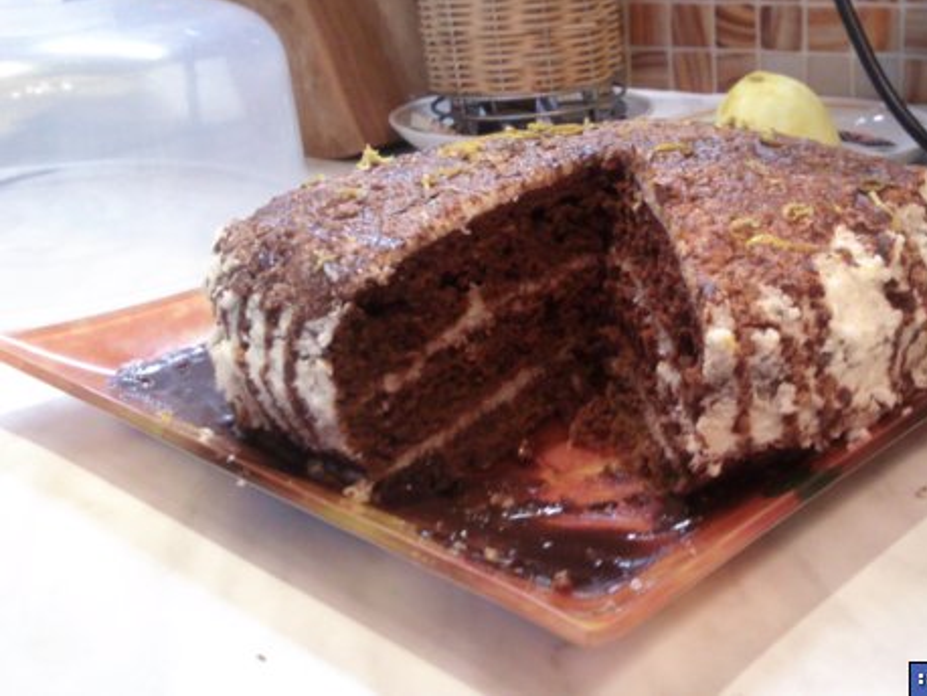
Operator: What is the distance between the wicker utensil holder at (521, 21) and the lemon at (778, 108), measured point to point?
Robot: 0.145 m.
